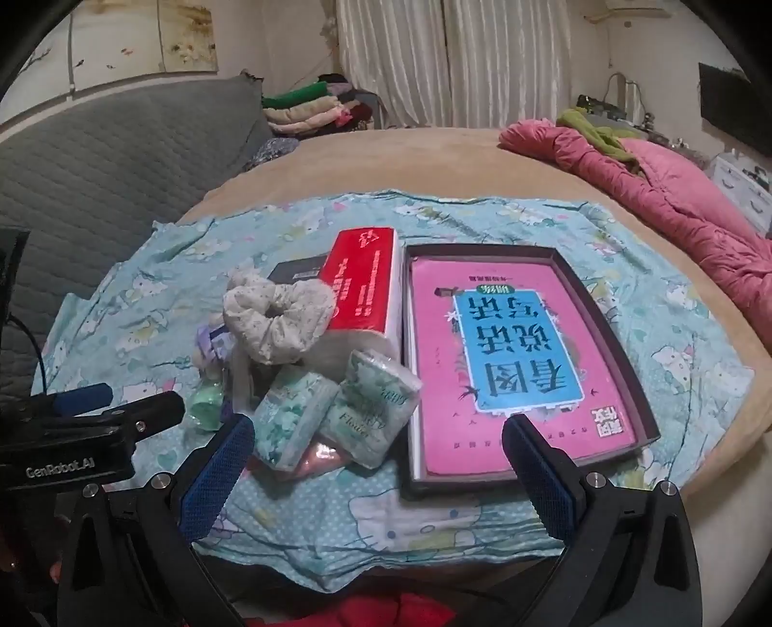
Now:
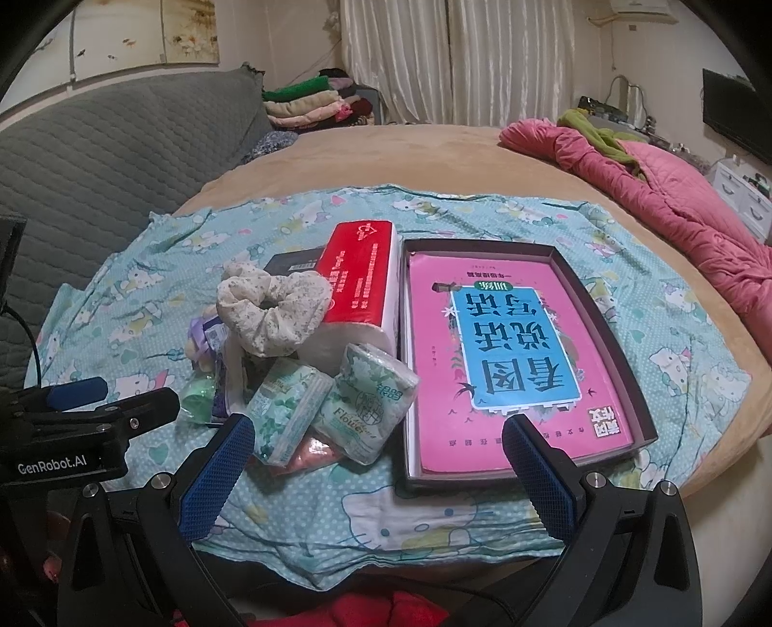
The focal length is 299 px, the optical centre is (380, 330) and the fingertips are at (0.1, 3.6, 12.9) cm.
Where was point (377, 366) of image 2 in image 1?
[381, 372]
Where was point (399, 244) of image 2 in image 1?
[401, 250]
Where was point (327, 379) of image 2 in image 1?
[332, 385]
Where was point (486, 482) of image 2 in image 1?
[490, 483]
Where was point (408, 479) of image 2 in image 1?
[414, 482]
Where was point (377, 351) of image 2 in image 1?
[381, 357]
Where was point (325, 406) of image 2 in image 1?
[331, 411]
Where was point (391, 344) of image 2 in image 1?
[394, 349]
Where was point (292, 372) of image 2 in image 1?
[298, 378]
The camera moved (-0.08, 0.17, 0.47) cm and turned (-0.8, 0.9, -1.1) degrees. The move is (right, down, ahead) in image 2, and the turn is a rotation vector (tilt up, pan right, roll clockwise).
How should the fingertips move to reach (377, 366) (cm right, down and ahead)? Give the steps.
Same point in image 1: (381, 372)
Lens distortion: small
With the camera's turn undone = (381, 372) rotated by (0.8, -0.9, 1.1) degrees = (376, 368)
Disparity in y = 368 - 366 = 2 px, too small to triangulate
Depth by eye ~ 19.3 cm
Right of the camera = (x - centre x) * depth / focal length = (377 - 380) * 19.3 / 299 = -0.2 cm
Down from the camera = (y - centre y) * depth / focal length = (366 - 330) * 19.3 / 299 = 2.3 cm
From the fingertips = (right, down, depth) - fingertips = (-0.2, 2.3, 19.3) - (0.1, 3.6, 12.9) = (-0.3, -1.3, 6.4) cm
Is that point where the fingertips would close? no
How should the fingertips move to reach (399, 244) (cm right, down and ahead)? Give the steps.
Same point in image 1: (401, 250)
Lens distortion: small
With the camera's turn undone = (401, 250) rotated by (0.8, -0.9, 1.1) degrees = (398, 246)
Disparity in y = 246 - 244 = 2 px, too small to triangulate
Depth by eye ~ 34.9 cm
Right of the camera ~ 2.3 cm
Down from the camera ~ -10.4 cm
From the fingertips = (right, down, depth) - fingertips = (2.3, -10.4, 34.9) - (0.1, 3.6, 12.9) = (2.2, -14.0, 22.0) cm
Is that point where the fingertips would close? no
